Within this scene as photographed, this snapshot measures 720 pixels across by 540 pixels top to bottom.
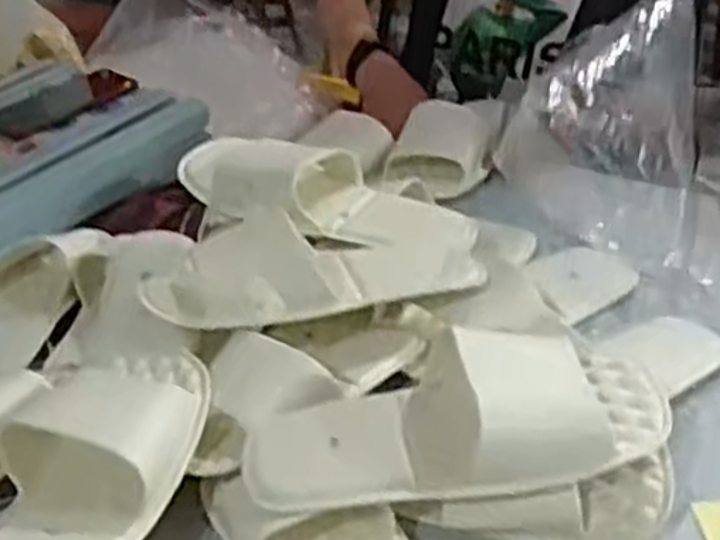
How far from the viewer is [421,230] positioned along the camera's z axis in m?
0.888

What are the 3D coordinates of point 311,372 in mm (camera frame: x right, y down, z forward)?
(-35, 72, 712)

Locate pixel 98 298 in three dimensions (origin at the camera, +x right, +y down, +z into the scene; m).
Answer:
(-0.231, 0.025, 0.879)

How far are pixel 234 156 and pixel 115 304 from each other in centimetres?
17.9

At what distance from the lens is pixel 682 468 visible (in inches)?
28.55

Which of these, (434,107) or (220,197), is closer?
(220,197)

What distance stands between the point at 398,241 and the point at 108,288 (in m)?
0.255

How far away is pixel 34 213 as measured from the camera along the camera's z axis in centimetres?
94.5

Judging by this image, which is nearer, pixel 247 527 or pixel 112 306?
pixel 247 527

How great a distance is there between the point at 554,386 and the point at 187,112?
0.578 meters

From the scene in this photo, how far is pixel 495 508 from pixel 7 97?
30.03 inches

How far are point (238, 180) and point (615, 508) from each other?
43.8 cm

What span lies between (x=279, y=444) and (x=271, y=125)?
23.25 inches

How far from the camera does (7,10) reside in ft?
4.043

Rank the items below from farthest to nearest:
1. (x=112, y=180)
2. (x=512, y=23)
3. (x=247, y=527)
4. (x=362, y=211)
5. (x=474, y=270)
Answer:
1. (x=512, y=23)
2. (x=112, y=180)
3. (x=362, y=211)
4. (x=474, y=270)
5. (x=247, y=527)

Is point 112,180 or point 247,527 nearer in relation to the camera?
point 247,527

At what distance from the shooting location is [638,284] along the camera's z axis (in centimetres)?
90.3

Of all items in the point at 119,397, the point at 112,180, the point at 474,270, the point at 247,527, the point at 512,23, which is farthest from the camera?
the point at 512,23

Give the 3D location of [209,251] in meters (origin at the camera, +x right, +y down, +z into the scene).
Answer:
(-0.129, -0.016, 0.854)

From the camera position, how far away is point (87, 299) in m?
0.885

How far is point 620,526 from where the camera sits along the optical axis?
0.649 metres

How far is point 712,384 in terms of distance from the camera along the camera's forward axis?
791mm

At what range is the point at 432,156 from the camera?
3.576 ft
